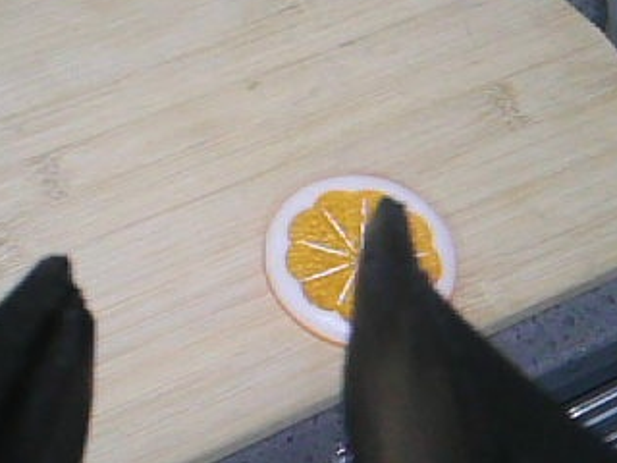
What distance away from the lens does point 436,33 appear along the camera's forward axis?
1.114 feet

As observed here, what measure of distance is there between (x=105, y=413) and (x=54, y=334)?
179 mm

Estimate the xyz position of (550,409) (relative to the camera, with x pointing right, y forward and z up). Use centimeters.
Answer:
(2.2, 9.1, -1.6)

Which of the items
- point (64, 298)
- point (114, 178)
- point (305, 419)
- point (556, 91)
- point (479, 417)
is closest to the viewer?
point (479, 417)

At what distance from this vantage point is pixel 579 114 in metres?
0.327

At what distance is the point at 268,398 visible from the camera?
0.280 meters

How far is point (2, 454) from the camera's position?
86 millimetres

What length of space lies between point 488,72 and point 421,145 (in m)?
0.040

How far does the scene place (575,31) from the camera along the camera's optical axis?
0.343 meters

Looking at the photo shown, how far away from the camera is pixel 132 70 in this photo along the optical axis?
12.87 inches

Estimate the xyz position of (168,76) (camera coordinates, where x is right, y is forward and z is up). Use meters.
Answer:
(-0.049, 0.327, 0.054)

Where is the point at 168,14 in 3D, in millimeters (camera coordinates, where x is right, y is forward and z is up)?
(-51, 339, 79)

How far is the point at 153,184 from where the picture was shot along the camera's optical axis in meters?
0.308

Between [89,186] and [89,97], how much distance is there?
0.035 m

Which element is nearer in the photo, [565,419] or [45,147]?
[565,419]

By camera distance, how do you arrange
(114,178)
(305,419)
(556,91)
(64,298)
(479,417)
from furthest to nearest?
(556,91), (114,178), (305,419), (64,298), (479,417)

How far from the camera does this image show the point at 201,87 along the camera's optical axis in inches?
12.79

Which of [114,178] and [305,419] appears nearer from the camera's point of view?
[305,419]

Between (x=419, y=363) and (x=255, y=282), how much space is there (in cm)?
19.6

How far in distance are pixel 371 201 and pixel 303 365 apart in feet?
0.187

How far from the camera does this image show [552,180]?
1.035 feet

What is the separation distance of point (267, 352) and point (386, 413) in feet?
0.590

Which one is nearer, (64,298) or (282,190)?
(64,298)
